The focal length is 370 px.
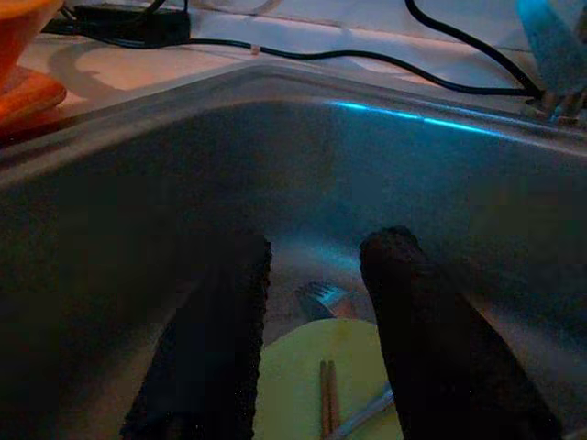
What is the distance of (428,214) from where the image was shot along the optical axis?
31.4 cm

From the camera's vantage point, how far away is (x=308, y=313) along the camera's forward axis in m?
0.34

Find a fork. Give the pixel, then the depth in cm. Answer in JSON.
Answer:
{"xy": [317, 299], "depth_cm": 34.7}

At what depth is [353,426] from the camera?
0.24 meters

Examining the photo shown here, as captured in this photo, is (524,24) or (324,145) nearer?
(524,24)

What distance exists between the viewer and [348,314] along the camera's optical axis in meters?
0.33

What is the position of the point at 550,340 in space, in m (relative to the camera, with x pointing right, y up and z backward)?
(0.212, -0.103, -0.298)

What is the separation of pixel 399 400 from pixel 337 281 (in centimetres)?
29.1

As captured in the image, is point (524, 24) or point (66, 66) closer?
point (524, 24)

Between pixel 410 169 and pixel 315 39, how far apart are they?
0.19 meters

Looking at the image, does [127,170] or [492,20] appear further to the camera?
[492,20]

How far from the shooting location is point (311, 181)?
0.33m

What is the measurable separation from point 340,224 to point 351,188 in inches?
1.56

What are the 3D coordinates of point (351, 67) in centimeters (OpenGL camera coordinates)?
(6.1, 15.4, -37.8)

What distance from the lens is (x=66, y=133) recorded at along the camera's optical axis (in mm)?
213

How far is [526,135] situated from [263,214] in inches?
8.75

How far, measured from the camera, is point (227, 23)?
44.0 cm

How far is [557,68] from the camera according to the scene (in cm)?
24.6
